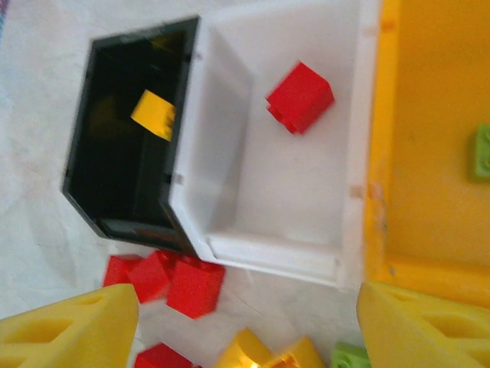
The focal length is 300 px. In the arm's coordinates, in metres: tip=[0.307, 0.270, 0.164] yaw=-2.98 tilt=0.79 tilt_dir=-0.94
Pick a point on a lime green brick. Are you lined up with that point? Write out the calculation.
Lime green brick: pixel (347, 356)
Spot straight below the gripper: (319, 275)
Gap right in the picture ≈ 0.011 m
Gap up in the picture ≈ -0.052 m
Picture right, in the arm's axes = (cos(yaw), sin(yaw)) = (cos(-2.98), sin(-2.98)) = (-0.987, -0.161)
Picture up, in the arm's axes = (-sin(yaw), cos(yaw)) = (0.161, -0.987)
Move = gap right × picture right + gap up × picture up = 0.011 × (-0.987, -0.161) + (-0.052) × (0.161, -0.987) = (-0.019, 0.050) m
New position = tip + move = (0.307, 0.270) + (-0.019, 0.050) = (0.288, 0.320) m
Distance to move = √((-0.019)² + 0.050²) = 0.053 m
Lined up (within 0.02 m)? 0.053 ≥ 0.02, so no
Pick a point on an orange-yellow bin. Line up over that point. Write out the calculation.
Orange-yellow bin: pixel (427, 215)
Spot straight below the gripper: (319, 275)
Gap right in the picture ≈ 0.068 m
Gap up in the picture ≈ 0.038 m
Picture right, in the arm's axes = (cos(yaw), sin(yaw)) = (cos(-2.98), sin(-2.98)) = (-0.987, -0.161)
Picture up, in the arm's axes = (-sin(yaw), cos(yaw)) = (0.161, -0.987)
Move = gap right × picture right + gap up × picture up = 0.068 × (-0.987, -0.161) + 0.038 × (0.161, -0.987) = (-0.061, -0.048) m
New position = tip + move = (0.307, 0.270) + (-0.061, -0.048) = (0.246, 0.222) m
Distance to move = √((-0.061)² + (-0.048)²) = 0.078 m
Lined up before the move (within 0.02 m)? 0.078 ≥ 0.02, so no
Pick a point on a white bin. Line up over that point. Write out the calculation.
White bin: pixel (266, 198)
Spot straight below the gripper: (319, 275)
Gap right in the picture ≈ -0.048 m
Gap up in the picture ≈ 0.060 m
Picture right, in the arm's axes = (cos(yaw), sin(yaw)) = (cos(-2.98), sin(-2.98)) = (-0.987, -0.161)
Picture up, in the arm's axes = (-sin(yaw), cos(yaw)) = (0.161, -0.987)
Move = gap right × picture right + gap up × picture up = -0.048 × (-0.987, -0.161) + 0.060 × (0.161, -0.987) = (0.057, -0.051) m
New position = tip + move = (0.307, 0.270) + (0.057, -0.051) = (0.364, 0.219) m
Distance to move = √(0.057² + (-0.051)²) = 0.076 m
Lined up before the move (within 0.02 m)? 0.076 ≥ 0.02, so no
